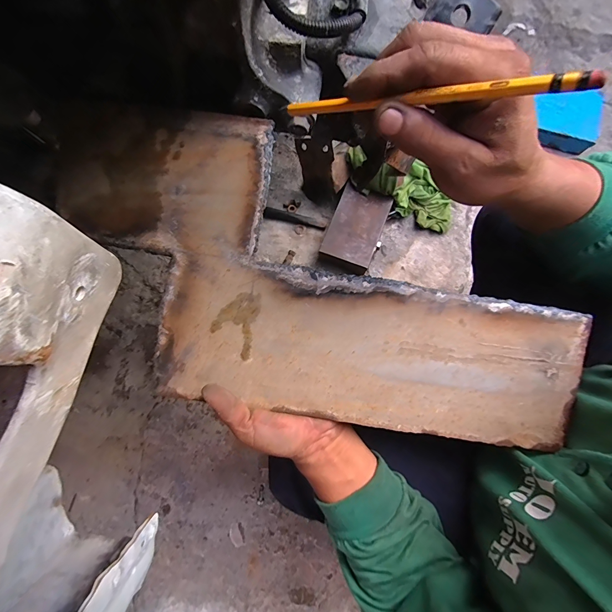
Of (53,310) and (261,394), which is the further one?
(261,394)

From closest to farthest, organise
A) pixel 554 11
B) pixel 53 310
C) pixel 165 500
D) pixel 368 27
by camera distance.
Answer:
1. pixel 53 310
2. pixel 368 27
3. pixel 165 500
4. pixel 554 11

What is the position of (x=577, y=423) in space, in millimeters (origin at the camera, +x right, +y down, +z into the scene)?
(242, 105, 278)

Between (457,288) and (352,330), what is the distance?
1.648 feet

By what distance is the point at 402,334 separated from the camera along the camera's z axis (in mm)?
282

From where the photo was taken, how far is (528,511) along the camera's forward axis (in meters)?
0.241

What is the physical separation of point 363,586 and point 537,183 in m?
0.368

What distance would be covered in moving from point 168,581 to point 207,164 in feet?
2.470

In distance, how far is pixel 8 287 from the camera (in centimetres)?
10.7

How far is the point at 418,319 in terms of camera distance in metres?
0.281

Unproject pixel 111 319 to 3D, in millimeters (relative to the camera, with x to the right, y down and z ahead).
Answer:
(-441, 31, 708)

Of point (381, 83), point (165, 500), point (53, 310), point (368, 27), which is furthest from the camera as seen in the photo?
point (165, 500)

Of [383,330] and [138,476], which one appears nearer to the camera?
[383,330]

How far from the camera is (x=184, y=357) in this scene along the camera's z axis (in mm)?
292

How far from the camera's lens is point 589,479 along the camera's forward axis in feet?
0.721

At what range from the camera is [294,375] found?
0.288 metres

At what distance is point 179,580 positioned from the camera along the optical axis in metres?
0.605

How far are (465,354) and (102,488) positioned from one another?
0.739m

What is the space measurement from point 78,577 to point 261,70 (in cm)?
43.5

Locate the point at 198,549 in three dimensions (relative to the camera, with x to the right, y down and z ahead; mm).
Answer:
(-214, 482, 620)

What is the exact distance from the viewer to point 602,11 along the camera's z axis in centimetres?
94.2

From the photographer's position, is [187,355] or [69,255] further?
[187,355]

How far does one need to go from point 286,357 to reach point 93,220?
215 millimetres
